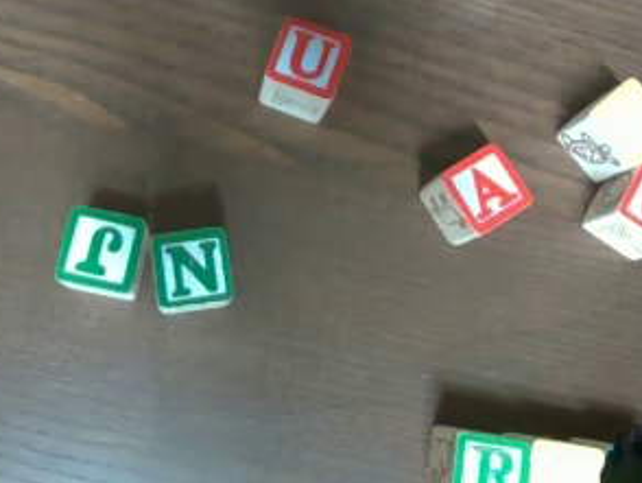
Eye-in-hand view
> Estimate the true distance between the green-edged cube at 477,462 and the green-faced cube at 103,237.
6.5in
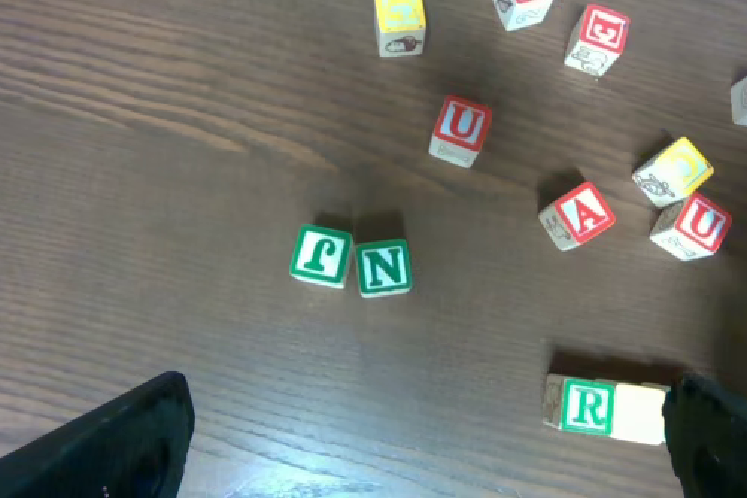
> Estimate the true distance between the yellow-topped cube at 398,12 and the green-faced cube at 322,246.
6.2in
